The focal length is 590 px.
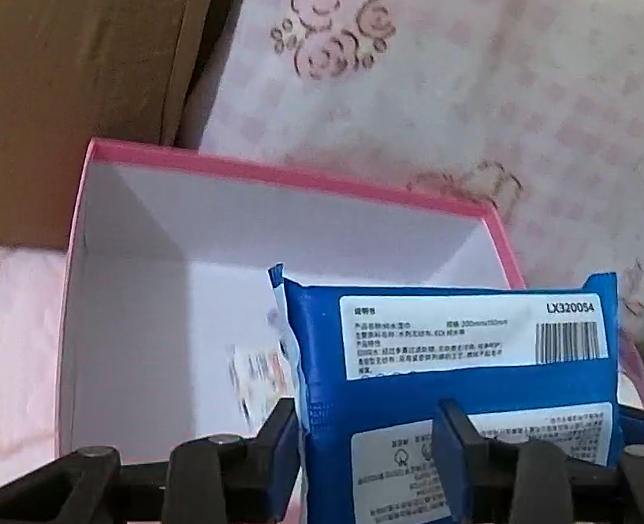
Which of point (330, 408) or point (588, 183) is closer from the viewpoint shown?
point (330, 408)

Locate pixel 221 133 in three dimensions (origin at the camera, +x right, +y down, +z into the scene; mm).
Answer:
(-67, -85, 384)

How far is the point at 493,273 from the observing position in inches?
16.57

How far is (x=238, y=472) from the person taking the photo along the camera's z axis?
3.93 inches

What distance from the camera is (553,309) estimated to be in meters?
0.16

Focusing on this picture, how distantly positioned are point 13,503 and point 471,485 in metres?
0.08

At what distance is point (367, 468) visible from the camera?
0.456 feet

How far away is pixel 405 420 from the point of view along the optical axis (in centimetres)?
14.3

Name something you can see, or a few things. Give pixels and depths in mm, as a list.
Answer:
- open pink box [280, 176]: 369 mm
- small printed packet [256, 377]: 375 mm

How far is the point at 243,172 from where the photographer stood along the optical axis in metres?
0.36

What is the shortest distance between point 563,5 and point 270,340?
30.5 cm

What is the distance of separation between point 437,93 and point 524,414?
10.17 inches

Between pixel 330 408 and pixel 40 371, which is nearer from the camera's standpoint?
pixel 330 408

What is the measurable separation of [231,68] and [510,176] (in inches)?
8.51

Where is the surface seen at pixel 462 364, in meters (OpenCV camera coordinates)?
(0.037, 0.027, 0.149)

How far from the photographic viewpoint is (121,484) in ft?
0.29

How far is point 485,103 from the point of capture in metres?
0.37

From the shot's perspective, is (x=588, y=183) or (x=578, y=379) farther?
(x=588, y=183)
